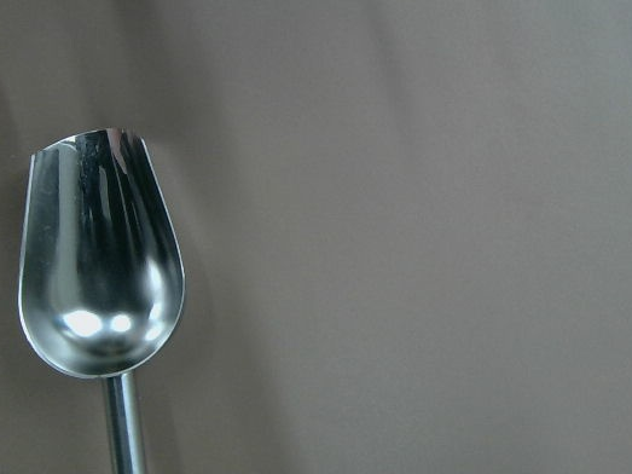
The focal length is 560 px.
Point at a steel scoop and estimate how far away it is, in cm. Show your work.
Location: (100, 271)
Opposite edges: (18, 295), (181, 305)
Apparent span = √((181 - 18)² + (305 - 295)²) = 163 px
True span ≈ 9.6 cm
Distance = focal length · true span / apparent span = 560 · 9.6 / 163 = 33.0 cm
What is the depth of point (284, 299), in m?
0.368
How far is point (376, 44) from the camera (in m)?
0.363
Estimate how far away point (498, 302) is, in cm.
36.8
